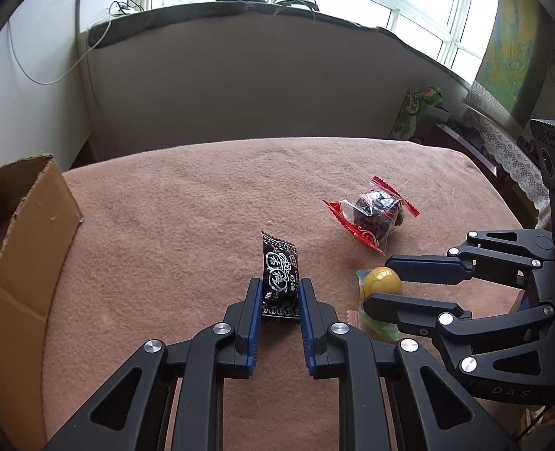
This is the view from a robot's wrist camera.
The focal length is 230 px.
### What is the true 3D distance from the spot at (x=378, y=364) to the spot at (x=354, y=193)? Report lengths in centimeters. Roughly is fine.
16 centimeters

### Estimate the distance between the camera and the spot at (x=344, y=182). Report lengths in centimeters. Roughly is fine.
21 centimeters

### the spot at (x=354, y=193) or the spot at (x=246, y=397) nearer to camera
the spot at (x=246, y=397)

